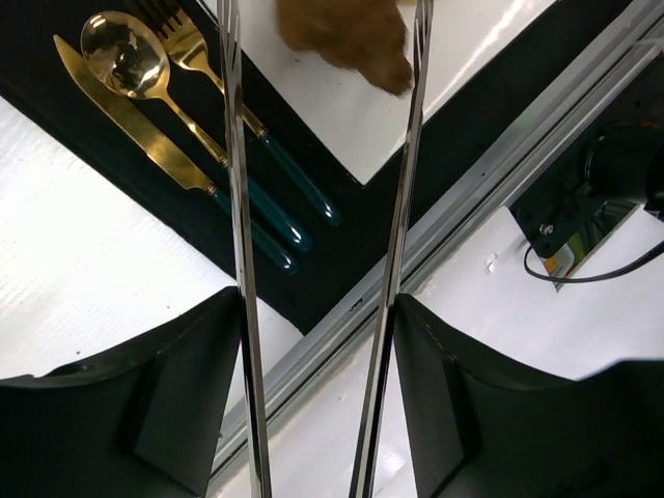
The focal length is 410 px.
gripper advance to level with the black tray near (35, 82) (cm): 13
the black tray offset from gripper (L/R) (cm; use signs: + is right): -16
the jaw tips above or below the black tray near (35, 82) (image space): below
